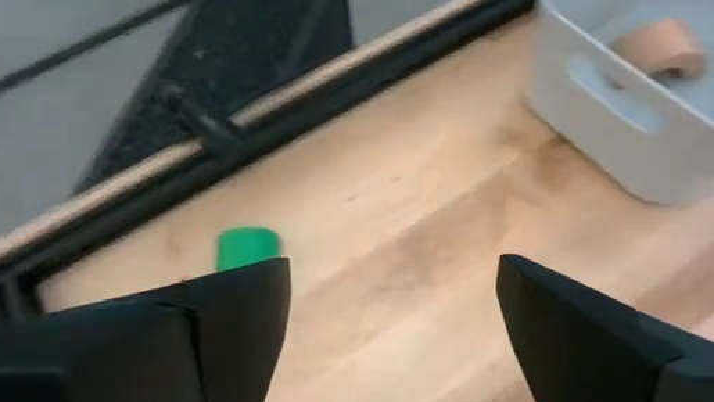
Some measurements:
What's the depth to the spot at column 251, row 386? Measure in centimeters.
Maybe 7.9 centimeters.

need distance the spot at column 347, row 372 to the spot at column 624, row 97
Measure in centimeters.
20.4 centimeters or so.

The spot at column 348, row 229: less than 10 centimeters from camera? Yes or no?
no

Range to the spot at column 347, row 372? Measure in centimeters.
Close to 23.7 centimeters.

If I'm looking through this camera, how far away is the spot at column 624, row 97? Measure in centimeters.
Roughly 23.3 centimeters.

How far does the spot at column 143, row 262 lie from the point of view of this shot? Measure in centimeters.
Looks like 27.2 centimeters.

